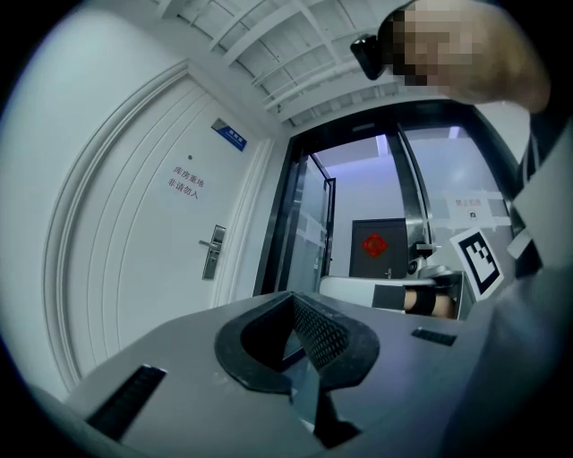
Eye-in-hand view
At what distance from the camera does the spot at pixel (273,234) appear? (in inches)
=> Its depth is about 40.1 in.
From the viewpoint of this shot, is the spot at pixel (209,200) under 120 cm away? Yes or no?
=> yes
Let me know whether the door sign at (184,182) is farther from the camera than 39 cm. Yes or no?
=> yes
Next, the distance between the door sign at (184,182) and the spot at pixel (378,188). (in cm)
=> Just about 415.4 cm.
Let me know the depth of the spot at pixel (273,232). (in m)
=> 1.021 m, roughly.
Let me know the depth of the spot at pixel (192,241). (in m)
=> Roughly 0.644 m.
